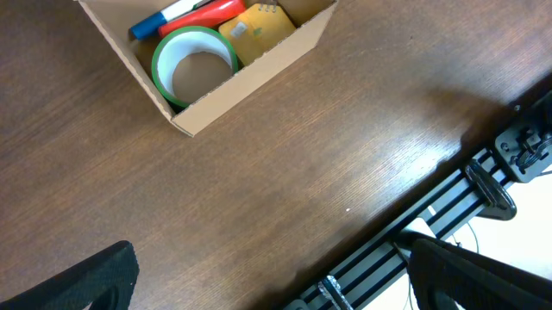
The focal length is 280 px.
(1) Along the tool's pointing axis, how far past the tip is the blue marker at (144, 29) (meters)? A rough figure will do.
Solution: 0.27 m
(2) The green tape roll at (192, 40) is how far from the camera (meters)? A rough figure will do.
Solution: 0.31 m
(3) left/right + up/down from the tool axis to the blue marker at (144, 29)
Measure in meters. A rough figure will do.
Solution: Left by 0.15 m / up by 0.06 m
(4) Relative to my gripper, is the green tape roll at (192, 40) on the left or the right?
Solution: Left
